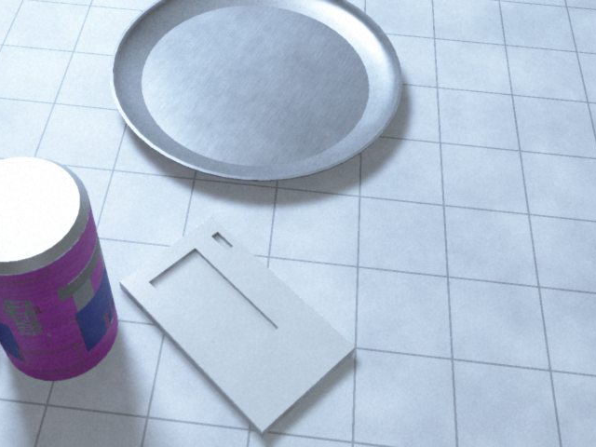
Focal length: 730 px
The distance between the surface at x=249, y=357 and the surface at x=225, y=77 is 9.0 in.
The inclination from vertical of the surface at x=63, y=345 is 0 degrees.
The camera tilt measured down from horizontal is 54 degrees.
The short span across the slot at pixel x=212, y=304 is 1.4 in.
